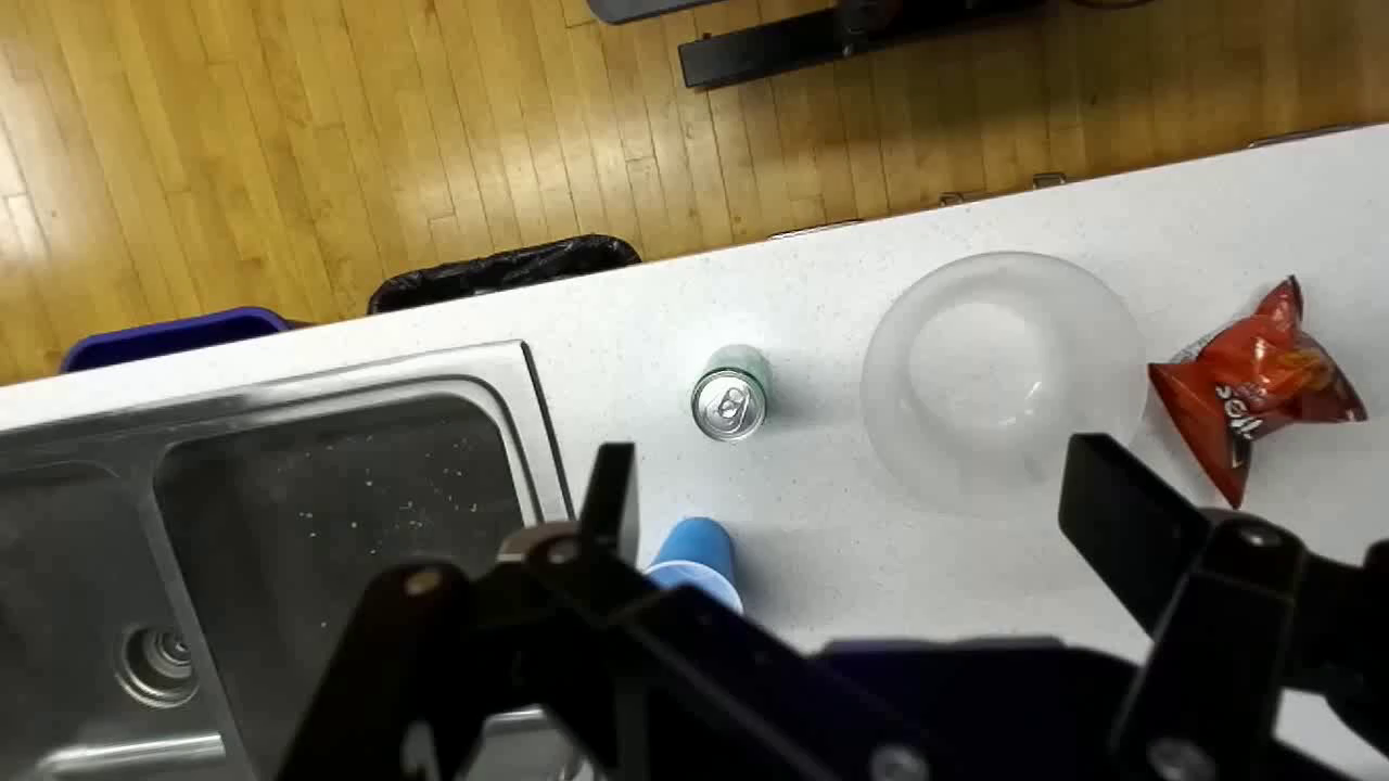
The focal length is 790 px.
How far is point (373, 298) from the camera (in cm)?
108.9
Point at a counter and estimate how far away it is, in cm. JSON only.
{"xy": [815, 476], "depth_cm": 69.3}
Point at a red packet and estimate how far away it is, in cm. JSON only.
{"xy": [1265, 381], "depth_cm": 58.7}
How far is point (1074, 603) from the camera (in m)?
0.69
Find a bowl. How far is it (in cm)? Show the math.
Position in the image: (998, 373)
Endpoints: (987, 254), (1017, 489)
Size in pixels = √((1017 − 987)² + (489 − 254)²) = 237 px
Physical size ≈ 18.9 cm
Distance from the camera = focal length × physical size / size in pixels = 790 × 18.9 / 237 = 63.0 cm
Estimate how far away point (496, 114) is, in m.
1.51
